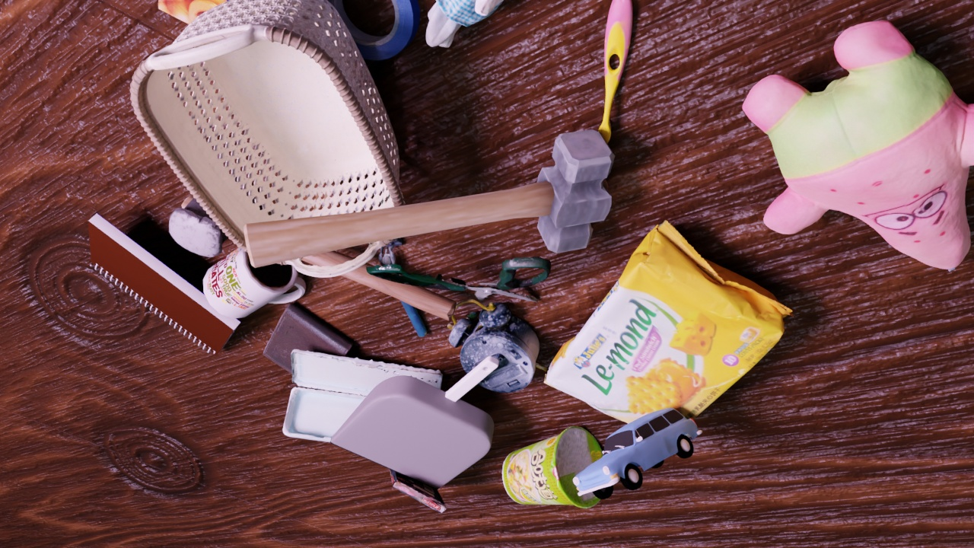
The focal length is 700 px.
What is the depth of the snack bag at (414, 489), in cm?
97.0
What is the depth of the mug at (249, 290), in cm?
86.0
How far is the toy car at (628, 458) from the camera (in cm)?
69.3
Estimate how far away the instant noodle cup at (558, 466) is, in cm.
89.1
